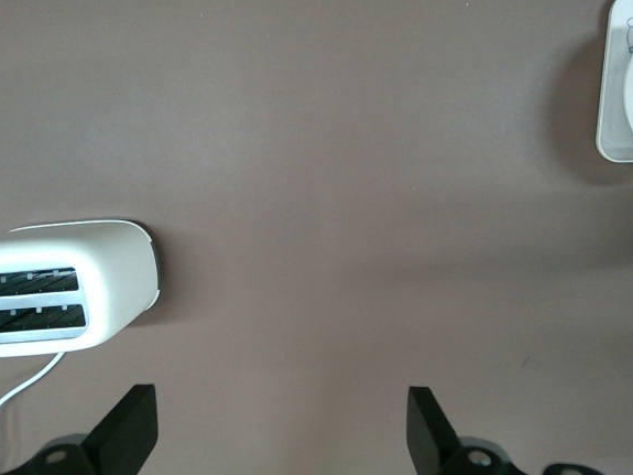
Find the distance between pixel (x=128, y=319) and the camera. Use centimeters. ~51.4 centimeters.
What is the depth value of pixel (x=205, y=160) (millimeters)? ~579 millimeters.
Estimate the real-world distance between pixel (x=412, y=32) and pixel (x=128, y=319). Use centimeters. ~50.9 centimeters.
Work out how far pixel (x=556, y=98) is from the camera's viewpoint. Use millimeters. ~575 millimeters.
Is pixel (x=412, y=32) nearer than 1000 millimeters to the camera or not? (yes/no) Yes.
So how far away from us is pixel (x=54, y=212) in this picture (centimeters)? ~58.7 centimeters.
